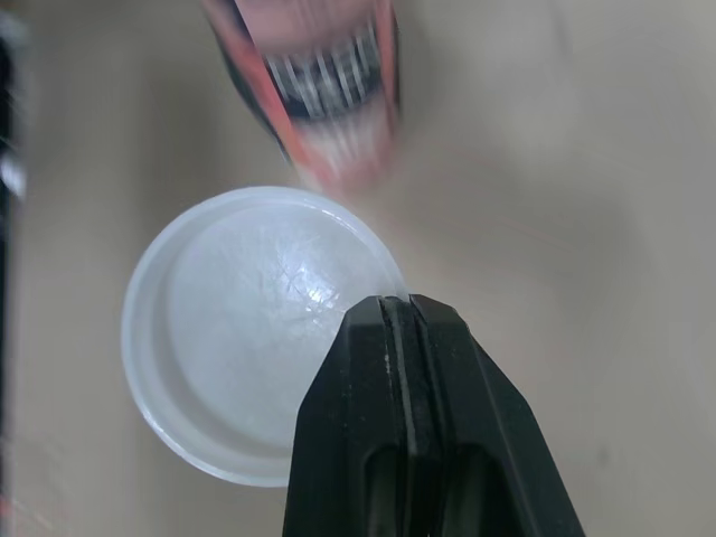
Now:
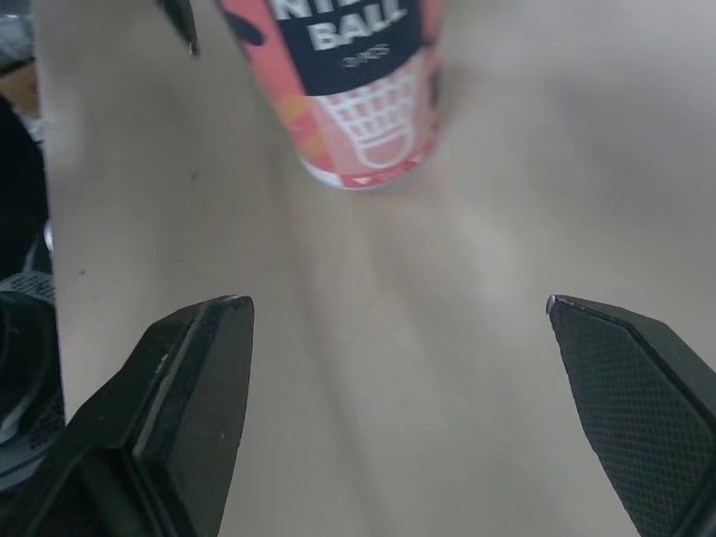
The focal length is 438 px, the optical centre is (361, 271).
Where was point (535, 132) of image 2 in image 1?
[401, 182]
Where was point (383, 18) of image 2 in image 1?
moved
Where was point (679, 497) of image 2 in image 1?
on the gripper
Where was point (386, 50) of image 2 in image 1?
moved
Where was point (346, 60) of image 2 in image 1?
moved
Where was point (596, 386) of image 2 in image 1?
on the gripper
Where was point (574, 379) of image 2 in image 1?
on the gripper
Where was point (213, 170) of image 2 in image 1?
[148, 159]
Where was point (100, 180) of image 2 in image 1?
[52, 146]
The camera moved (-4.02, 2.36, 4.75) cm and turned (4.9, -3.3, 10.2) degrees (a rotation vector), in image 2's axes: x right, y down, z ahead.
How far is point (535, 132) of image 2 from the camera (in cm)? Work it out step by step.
Same point in image 1: (401, 182)
Lens distortion: small
Without the rotation = (401, 182) rotated by (-4.9, 3.3, -10.2) degrees = (413, 212)
Parallax in x = 413 − 535 = -122 px
Pixels from centre = 413 − 361 = 52 px
Depth = (focal length × move right − pixels from centre × move ahead) ÷ parallax = (438 × (-4.02) − 52 × 4.75) ÷ (-122) = (-1760.76 − 247) ÷ (-122) = -2007.76 ÷ (-122) = 16.5 cm
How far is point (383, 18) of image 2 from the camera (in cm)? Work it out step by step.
Same point in image 1: it moved, so can't triangulate
Depth ≈ 11.1 cm
